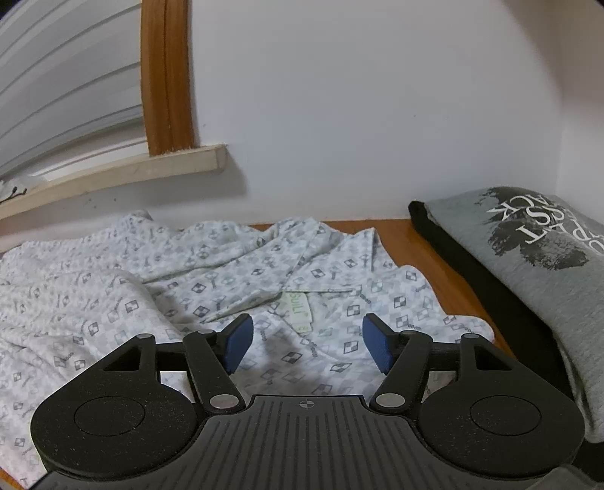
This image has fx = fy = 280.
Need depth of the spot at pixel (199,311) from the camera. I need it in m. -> Maybe 0.196 m.
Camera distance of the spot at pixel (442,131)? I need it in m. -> That's 0.322 m.
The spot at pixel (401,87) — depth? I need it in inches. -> Roughly 11.7 in.
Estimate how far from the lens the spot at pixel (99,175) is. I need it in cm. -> Roughly 29.4 cm.
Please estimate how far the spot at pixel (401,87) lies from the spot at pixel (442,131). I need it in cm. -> Roughly 8.1 cm.
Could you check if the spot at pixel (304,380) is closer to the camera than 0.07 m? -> no
